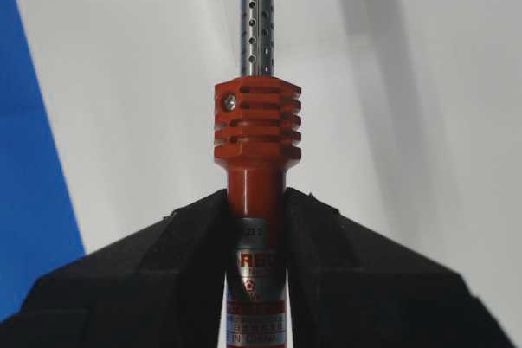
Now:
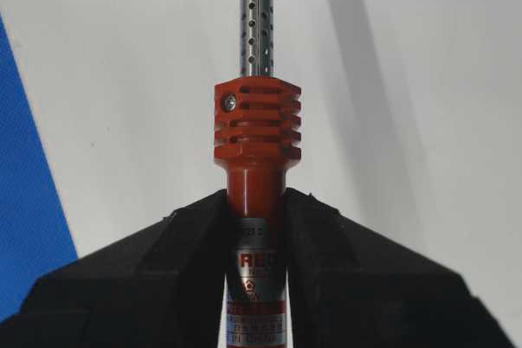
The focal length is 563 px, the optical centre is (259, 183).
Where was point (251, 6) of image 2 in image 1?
moved
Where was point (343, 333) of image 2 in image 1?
on the gripper
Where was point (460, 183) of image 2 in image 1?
[452, 249]
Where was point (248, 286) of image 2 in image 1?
moved
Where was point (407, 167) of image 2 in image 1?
[403, 233]
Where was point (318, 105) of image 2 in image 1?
[323, 175]
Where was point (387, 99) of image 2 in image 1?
[386, 171]
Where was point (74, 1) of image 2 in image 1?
[107, 78]
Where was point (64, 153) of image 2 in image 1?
[91, 212]
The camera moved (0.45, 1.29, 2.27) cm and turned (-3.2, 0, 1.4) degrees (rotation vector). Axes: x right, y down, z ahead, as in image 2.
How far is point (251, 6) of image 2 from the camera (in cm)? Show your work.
In image 1: it moved, so can't triangulate
Estimated depth ≈ 15.4 cm
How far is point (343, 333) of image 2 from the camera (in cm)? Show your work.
In image 1: it moves with the camera, so can't triangulate
Estimated depth ≈ 7.5 cm
